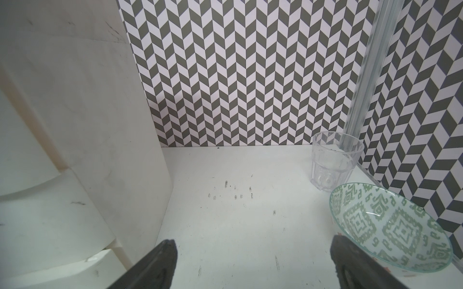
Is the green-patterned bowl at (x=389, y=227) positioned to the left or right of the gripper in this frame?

Right.

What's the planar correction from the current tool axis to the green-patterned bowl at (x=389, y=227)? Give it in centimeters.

Right 20.1 centimeters, then down 10.0 centimeters.

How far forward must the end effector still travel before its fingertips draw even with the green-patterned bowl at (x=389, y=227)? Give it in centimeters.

9.3 centimeters.

